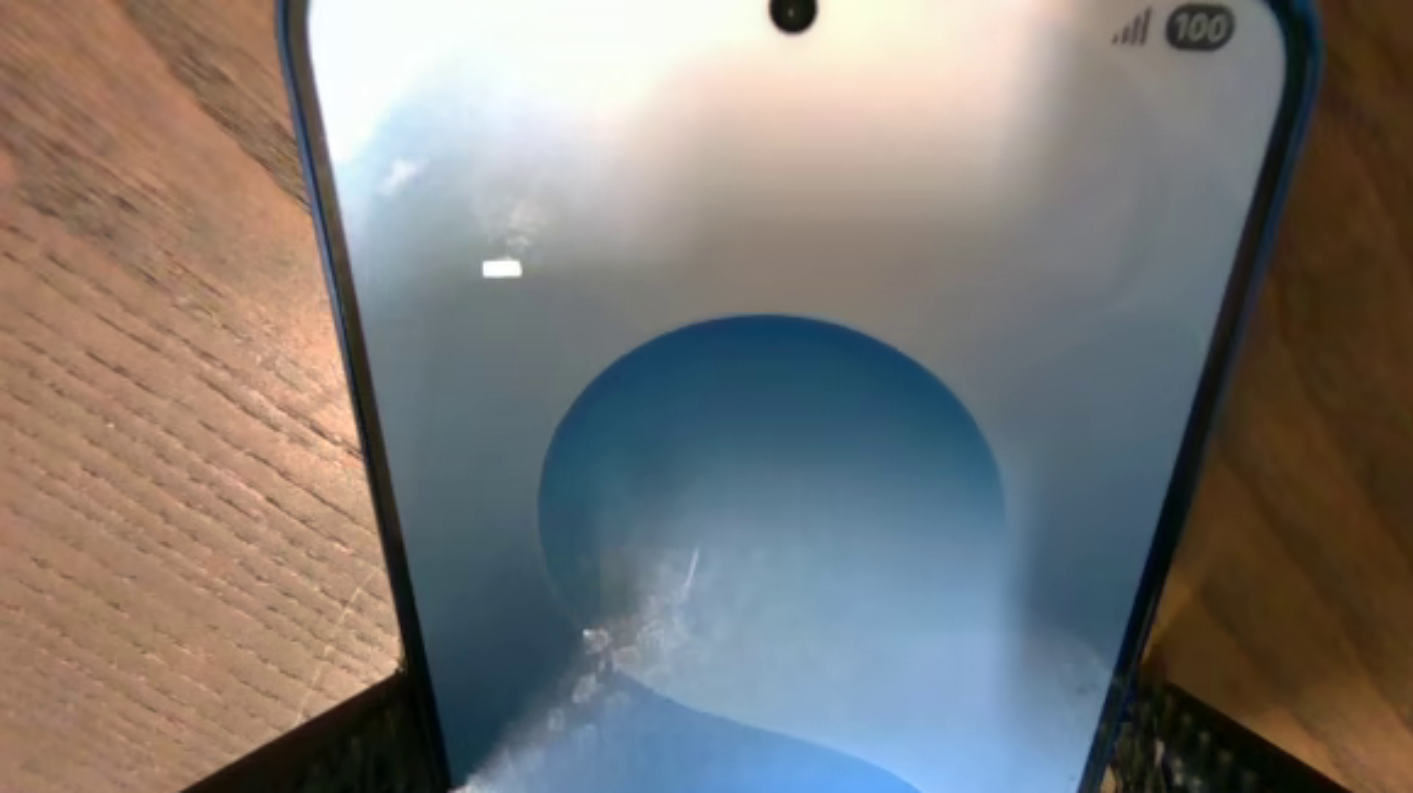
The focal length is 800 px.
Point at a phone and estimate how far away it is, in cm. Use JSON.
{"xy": [794, 264], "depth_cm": 6.6}
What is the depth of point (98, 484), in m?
0.08
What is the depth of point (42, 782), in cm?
10.2
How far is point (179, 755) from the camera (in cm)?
9.9
